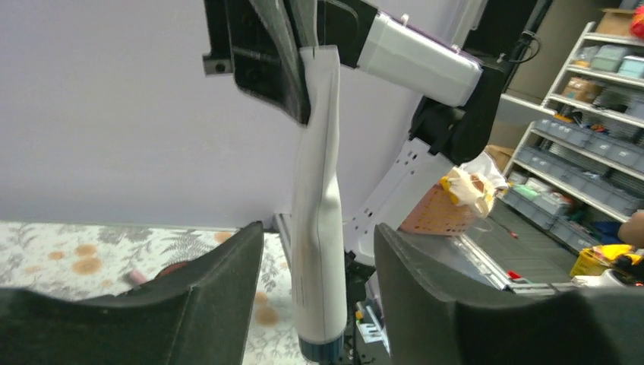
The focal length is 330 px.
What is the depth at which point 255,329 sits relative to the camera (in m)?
0.52

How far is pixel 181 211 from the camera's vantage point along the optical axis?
0.74 metres

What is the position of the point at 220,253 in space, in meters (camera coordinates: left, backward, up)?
(0.032, -0.102, -0.021)

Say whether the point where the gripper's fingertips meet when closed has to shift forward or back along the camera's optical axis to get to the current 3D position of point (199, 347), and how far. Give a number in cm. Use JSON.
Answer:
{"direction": "back", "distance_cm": 7.7}

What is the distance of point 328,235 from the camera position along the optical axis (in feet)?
0.56

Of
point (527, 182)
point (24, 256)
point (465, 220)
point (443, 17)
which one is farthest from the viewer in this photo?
point (527, 182)

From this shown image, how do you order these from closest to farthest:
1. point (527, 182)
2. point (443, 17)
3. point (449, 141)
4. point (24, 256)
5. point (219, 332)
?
point (219, 332) → point (449, 141) → point (24, 256) → point (443, 17) → point (527, 182)

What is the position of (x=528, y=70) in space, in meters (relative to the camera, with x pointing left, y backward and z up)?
(-2.376, -3.754, 1.343)

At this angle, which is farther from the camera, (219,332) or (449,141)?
(449,141)

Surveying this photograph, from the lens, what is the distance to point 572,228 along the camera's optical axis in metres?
3.45

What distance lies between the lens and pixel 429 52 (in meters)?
0.36

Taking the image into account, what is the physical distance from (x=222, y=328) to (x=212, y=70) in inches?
6.77

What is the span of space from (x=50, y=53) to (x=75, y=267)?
1.167 ft

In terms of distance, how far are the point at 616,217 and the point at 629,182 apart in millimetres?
417

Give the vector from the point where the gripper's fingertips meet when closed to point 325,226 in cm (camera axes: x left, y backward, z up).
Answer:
(-0.3, -1.9, -0.2)

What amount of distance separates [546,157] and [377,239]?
4.71 meters

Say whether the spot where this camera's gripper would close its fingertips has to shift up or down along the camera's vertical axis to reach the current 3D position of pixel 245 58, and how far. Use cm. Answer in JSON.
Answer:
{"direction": "up", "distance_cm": 9.7}

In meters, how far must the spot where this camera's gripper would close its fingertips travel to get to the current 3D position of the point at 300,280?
0.05

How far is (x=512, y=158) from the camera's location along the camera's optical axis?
4260 millimetres

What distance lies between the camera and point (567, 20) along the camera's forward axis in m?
3.58

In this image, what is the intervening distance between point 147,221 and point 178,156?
172mm

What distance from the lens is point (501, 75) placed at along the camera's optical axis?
398mm

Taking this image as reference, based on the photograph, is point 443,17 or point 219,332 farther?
point 443,17

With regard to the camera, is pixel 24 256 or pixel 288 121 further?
pixel 288 121

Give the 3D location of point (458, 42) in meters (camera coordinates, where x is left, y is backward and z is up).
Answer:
(-0.305, -0.733, 0.324)

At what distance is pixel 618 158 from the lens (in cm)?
327.2

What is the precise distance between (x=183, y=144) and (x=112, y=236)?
22.0 centimetres
